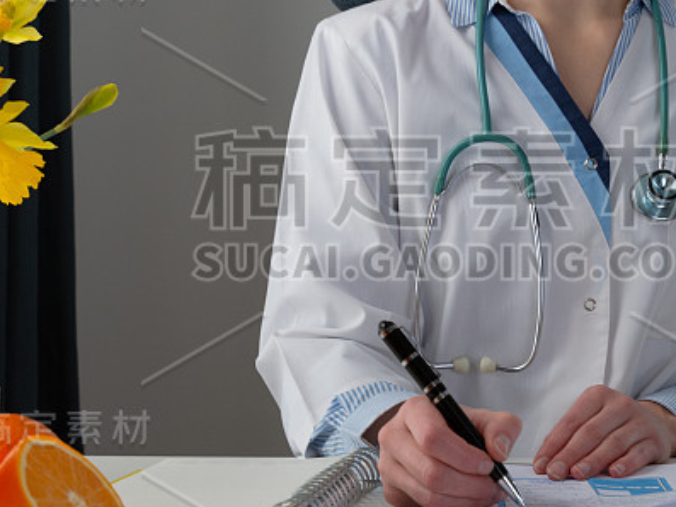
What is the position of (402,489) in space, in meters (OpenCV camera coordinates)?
(0.05, 0.16, 0.82)

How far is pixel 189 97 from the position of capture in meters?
2.26

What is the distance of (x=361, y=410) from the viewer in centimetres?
110

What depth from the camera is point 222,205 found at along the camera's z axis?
7.55 ft

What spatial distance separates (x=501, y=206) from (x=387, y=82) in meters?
0.20

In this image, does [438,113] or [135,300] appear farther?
[135,300]

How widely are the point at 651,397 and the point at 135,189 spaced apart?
1309mm

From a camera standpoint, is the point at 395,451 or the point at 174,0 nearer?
the point at 395,451

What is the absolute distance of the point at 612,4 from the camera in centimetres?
140

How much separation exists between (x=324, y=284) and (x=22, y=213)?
2.49 feet

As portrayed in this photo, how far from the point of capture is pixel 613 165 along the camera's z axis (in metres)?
1.30

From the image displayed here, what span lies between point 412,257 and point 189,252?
1.01 metres

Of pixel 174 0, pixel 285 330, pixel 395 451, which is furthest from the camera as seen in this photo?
pixel 174 0

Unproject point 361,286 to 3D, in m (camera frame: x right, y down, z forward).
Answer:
(0.03, 0.04, 1.27)

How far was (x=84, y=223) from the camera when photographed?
224cm

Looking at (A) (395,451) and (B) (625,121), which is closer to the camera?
(A) (395,451)

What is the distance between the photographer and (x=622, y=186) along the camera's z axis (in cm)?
129

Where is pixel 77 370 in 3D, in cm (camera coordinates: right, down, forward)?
(-44, 20, 207)

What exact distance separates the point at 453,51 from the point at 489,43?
4 centimetres

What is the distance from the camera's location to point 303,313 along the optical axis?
1227 mm

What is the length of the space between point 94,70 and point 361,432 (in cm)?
134

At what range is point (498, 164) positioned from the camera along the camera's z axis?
50.9 inches

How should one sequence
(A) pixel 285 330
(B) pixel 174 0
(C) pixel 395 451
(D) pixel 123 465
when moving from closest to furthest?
1. (C) pixel 395 451
2. (D) pixel 123 465
3. (A) pixel 285 330
4. (B) pixel 174 0
